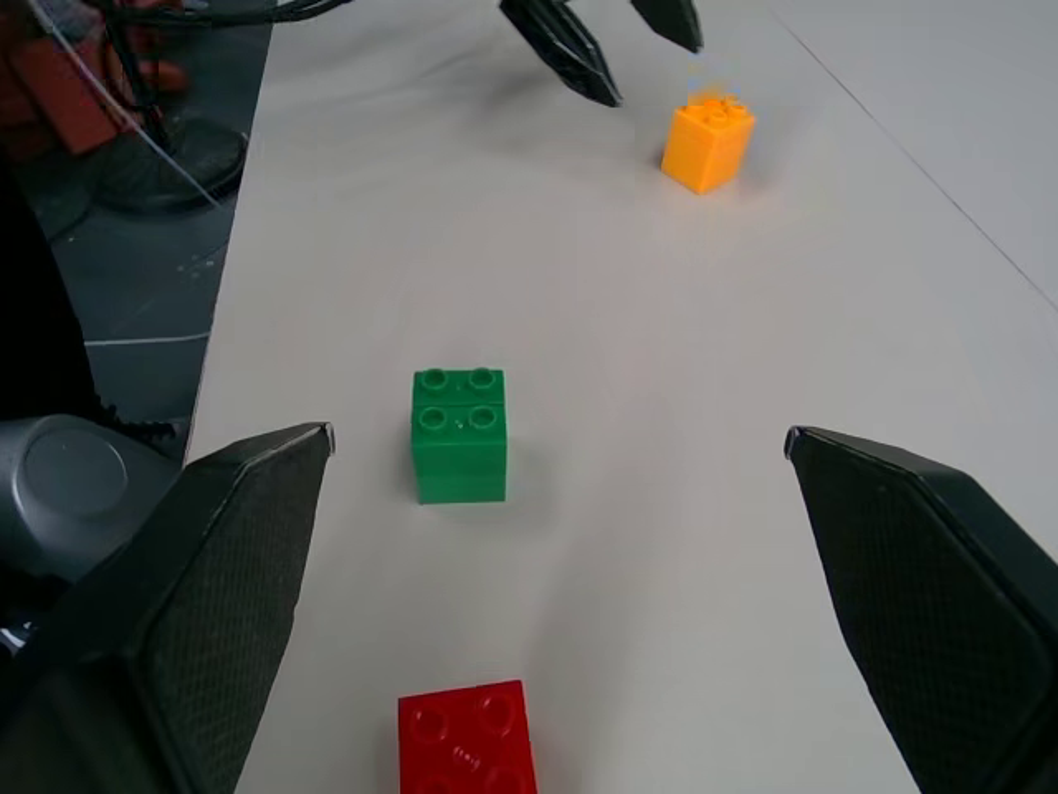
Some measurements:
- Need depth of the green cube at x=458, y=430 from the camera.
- Around 19.8 centimetres.
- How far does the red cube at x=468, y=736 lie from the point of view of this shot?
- Its depth is about 14.6 centimetres.
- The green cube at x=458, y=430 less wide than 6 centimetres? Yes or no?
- yes
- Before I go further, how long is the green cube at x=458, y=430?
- I'd put the green cube at x=458, y=430 at 4.4 centimetres.
